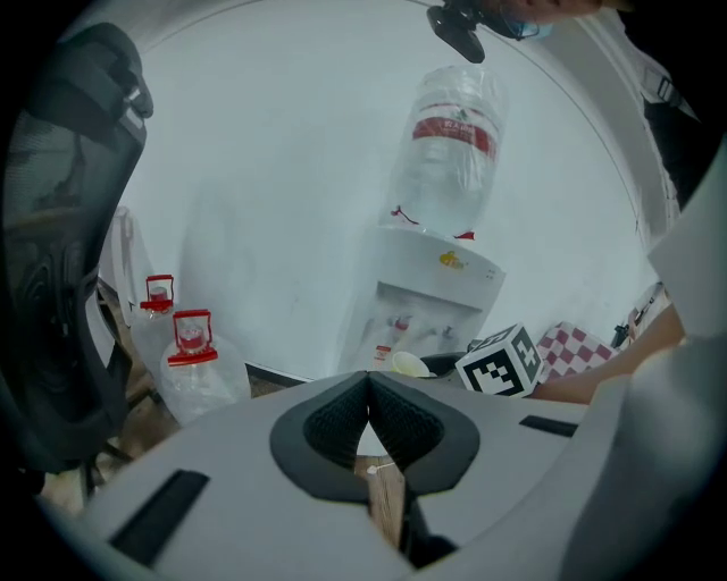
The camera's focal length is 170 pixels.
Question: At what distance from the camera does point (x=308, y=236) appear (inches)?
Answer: Somewhere near 20.5 inches.

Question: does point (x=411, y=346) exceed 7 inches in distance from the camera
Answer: yes

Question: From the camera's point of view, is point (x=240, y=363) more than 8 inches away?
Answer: yes

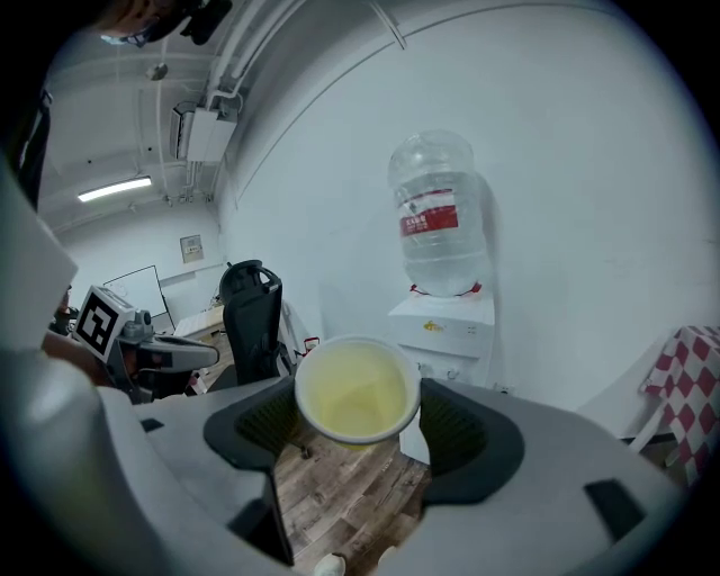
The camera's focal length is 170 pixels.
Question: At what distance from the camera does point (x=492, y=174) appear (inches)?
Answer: Somewhere near 16.5 inches.

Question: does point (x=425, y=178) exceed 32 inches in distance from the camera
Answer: no

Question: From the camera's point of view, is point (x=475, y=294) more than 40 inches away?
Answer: no

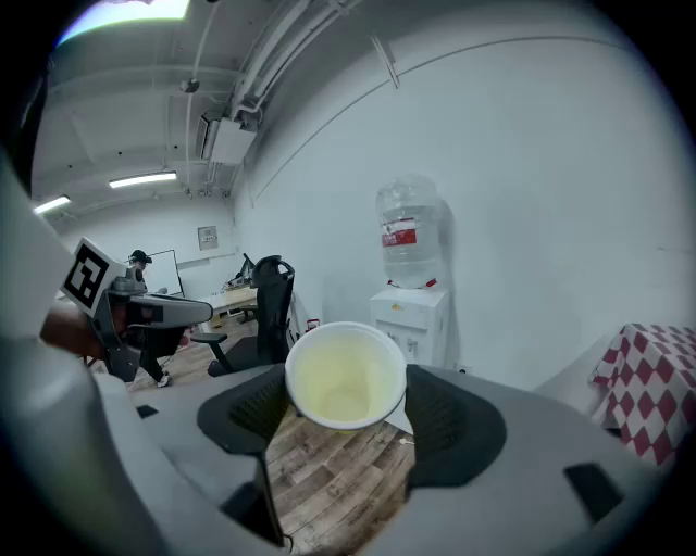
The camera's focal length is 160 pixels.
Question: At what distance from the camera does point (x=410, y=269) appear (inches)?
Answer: Somewhere near 25.3 inches.

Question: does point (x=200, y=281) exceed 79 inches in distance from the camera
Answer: yes

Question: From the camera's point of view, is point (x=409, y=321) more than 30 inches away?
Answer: no

